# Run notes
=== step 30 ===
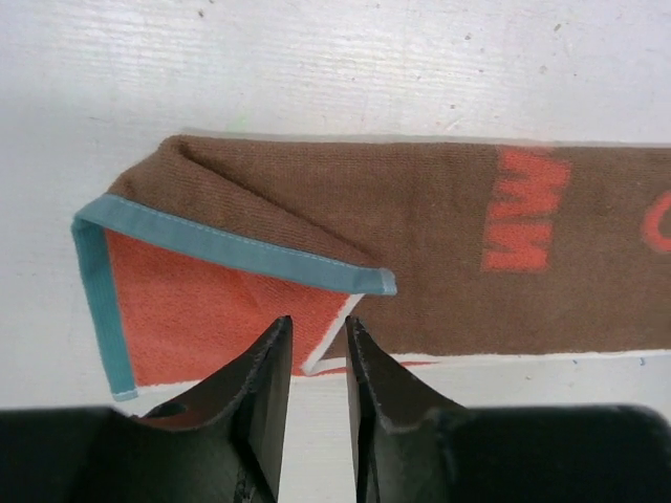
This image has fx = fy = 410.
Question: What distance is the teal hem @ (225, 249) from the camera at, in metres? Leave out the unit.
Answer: 0.18

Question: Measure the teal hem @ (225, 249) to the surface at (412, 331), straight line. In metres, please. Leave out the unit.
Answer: 0.11

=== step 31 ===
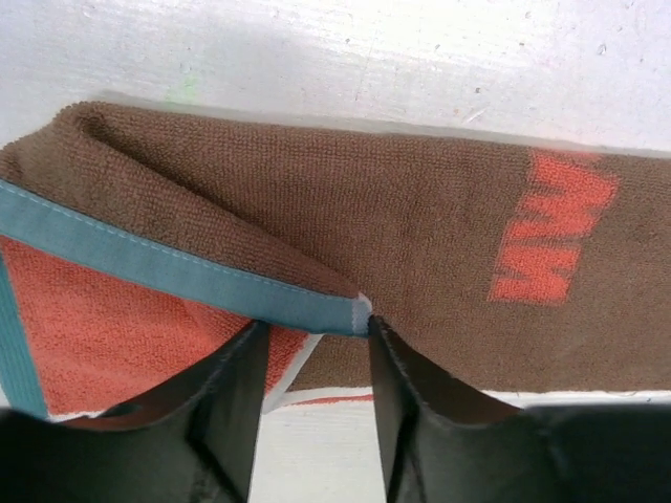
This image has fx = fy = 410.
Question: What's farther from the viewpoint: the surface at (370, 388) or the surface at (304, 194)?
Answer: surface at (370, 388)

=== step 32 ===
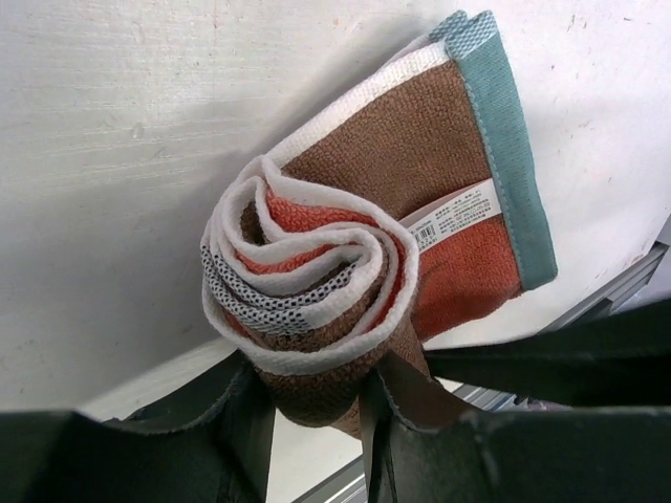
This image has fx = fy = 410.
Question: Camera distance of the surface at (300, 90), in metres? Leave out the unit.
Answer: 0.12

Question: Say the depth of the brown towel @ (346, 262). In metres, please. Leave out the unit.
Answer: 0.10

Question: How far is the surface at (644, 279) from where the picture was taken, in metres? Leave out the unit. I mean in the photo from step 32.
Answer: 0.64

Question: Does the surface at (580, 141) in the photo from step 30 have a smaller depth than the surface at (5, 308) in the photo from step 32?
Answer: No.

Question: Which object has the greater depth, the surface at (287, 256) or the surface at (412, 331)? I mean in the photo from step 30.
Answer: surface at (412, 331)

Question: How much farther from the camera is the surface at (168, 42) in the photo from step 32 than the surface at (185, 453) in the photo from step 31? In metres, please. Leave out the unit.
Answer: 0.04

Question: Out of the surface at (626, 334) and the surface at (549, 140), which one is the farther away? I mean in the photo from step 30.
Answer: surface at (626, 334)

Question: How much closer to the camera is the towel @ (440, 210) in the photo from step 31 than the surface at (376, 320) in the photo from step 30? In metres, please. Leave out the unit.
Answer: 0.07

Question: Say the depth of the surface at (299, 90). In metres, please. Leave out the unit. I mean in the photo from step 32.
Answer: 0.12

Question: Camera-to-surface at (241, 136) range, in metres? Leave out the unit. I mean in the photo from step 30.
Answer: 0.19

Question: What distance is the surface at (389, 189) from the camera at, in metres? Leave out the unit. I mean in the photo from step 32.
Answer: 0.14

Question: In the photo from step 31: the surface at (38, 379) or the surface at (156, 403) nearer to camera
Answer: surface at (156, 403)

